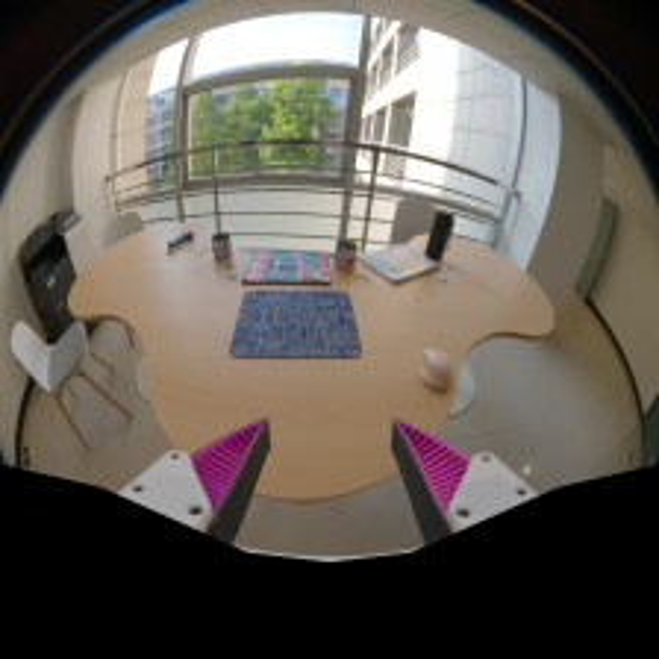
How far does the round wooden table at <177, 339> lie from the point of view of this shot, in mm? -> 568 mm
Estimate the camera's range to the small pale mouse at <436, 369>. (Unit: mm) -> 524 mm
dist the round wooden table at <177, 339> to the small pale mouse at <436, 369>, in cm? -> 62.0 cm
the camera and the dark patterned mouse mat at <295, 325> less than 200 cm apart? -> Yes
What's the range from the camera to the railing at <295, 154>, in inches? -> 67.8 in
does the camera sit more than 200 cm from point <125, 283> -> No
